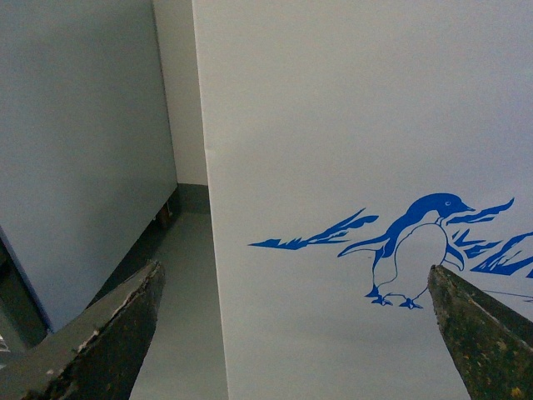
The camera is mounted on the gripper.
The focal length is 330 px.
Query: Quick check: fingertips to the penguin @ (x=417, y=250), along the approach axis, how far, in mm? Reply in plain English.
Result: Along where the gripper points, the separation between its tips and the penguin @ (x=417, y=250) is 157 mm.
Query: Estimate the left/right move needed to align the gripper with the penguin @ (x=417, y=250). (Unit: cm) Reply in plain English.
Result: The lateral move that lines the hand up with the penguin @ (x=417, y=250) is 12.6 cm to the right.
